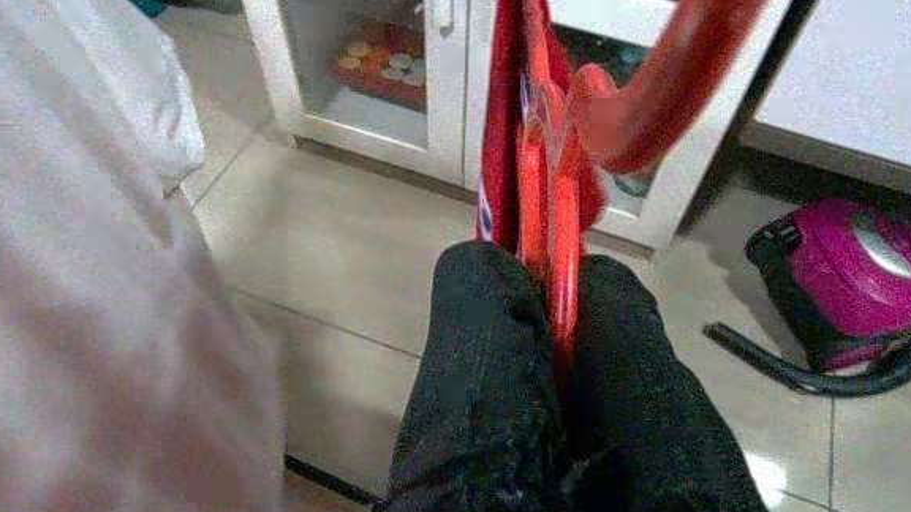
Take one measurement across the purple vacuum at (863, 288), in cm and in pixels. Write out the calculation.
True size ≈ 27.4 cm
Endpoints: (812, 392), (898, 219)
Size in the image = √((898 − 812)² + (392 − 219)²) = 193 px
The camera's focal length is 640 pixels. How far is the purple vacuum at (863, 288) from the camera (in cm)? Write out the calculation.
Distance from the camera = focal length × true size / size in the image = 640 × 27.4 / 193 = 90.9 cm
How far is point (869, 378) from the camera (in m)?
0.921
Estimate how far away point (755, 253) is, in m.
1.023
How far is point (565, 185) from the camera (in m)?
0.083
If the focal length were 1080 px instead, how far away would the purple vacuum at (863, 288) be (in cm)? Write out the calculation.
Distance from the camera = focal length × true size / size in the image = 1080 × 27.4 / 193 = 153.3 cm
